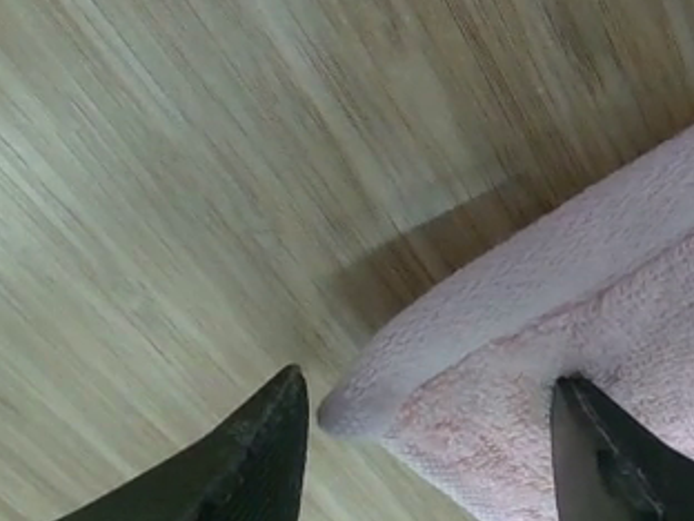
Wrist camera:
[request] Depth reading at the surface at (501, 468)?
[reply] 6.0 inches
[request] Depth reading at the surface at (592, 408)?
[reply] 4.7 inches
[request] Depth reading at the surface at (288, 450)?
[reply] 5.0 inches
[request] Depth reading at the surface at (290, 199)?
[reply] 5.3 inches
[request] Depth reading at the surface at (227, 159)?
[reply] 5.2 inches
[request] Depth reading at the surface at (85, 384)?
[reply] 6.7 inches
